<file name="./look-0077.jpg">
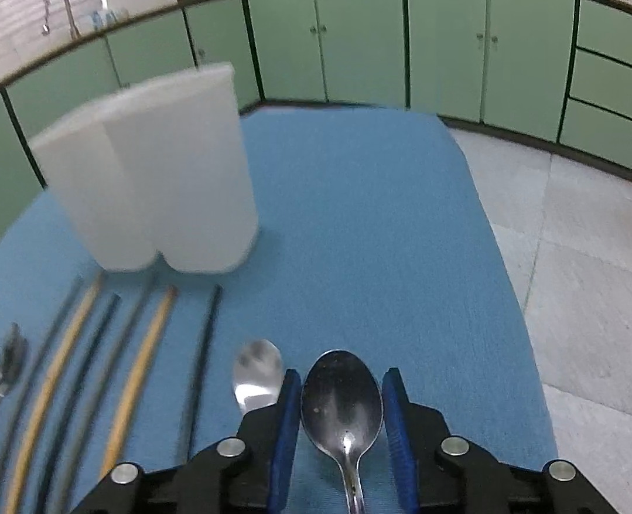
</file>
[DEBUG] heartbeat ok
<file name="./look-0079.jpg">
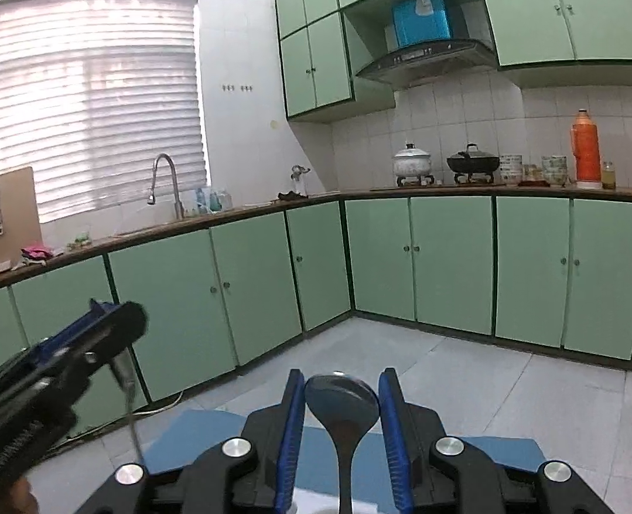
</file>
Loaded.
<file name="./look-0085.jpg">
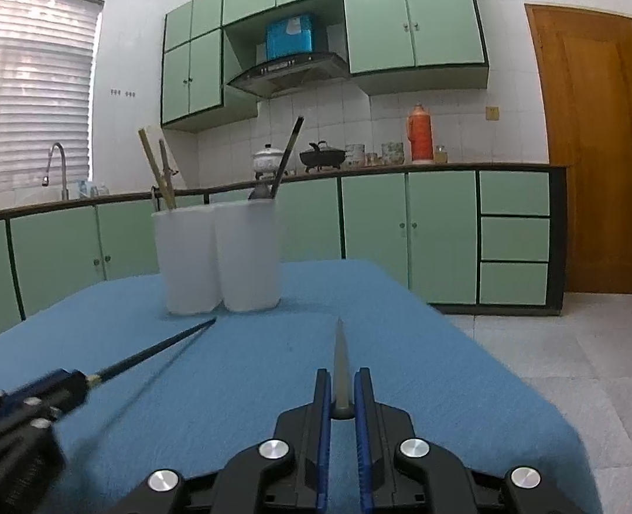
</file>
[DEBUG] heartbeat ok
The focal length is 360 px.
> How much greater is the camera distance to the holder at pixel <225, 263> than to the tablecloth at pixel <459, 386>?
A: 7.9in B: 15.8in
A
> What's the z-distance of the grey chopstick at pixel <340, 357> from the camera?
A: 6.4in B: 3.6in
A
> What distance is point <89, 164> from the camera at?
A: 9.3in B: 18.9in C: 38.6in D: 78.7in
D
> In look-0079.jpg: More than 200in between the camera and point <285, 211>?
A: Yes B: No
B
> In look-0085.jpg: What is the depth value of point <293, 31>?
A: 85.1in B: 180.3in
A
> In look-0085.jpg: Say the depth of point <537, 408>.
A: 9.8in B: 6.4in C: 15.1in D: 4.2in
B
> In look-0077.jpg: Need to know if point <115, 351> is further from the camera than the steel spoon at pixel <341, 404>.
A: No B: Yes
B
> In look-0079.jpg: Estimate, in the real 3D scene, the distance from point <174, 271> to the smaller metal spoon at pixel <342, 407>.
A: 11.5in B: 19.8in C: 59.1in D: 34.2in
C
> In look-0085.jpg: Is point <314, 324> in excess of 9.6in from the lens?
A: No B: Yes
B
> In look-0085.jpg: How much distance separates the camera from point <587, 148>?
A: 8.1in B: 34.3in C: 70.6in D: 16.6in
C
